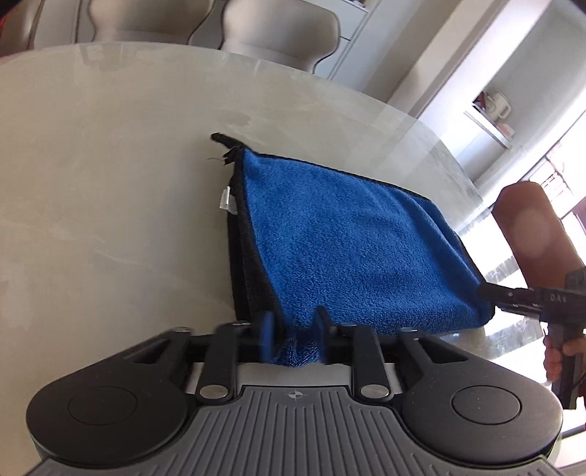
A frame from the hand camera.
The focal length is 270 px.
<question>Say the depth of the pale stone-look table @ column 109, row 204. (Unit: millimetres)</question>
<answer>~162 millimetres</answer>
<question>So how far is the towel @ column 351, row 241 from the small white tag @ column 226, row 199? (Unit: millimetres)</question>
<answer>~103 millimetres</answer>
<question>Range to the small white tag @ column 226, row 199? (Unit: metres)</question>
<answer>~0.20 metres</answer>
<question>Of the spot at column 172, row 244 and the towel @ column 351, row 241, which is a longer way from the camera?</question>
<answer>The towel @ column 351, row 241</answer>
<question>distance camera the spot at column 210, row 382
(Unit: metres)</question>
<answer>~0.06 metres</answer>
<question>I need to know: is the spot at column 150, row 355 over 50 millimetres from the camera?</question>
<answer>Yes</answer>
